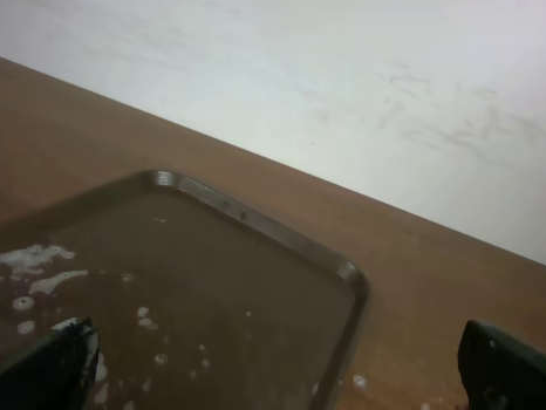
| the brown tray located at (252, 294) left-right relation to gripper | left |
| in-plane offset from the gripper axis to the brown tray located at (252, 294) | 0.9 in to the left and 6.2 in down |
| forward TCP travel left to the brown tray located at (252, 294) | 8.3 in |
